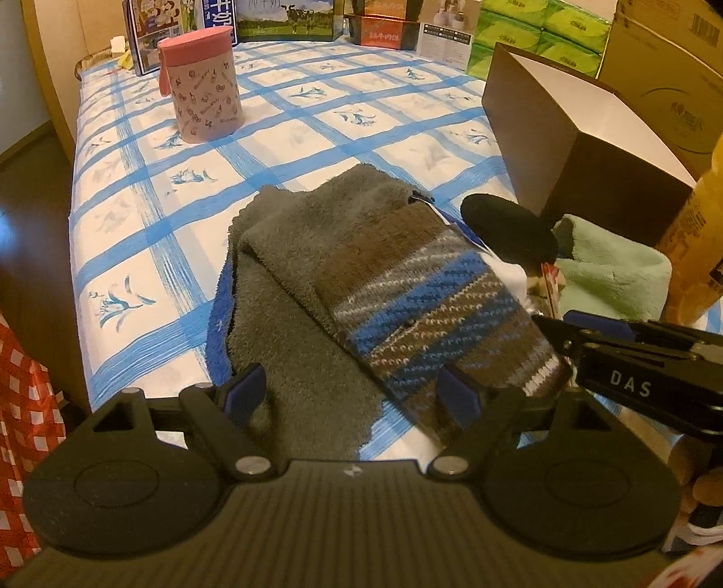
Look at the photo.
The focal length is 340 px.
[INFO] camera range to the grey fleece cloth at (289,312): 0.206 meters.
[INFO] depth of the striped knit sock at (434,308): 0.178 meters.
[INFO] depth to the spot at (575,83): 0.401 meters.
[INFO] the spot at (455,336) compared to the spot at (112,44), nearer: The spot at (455,336).
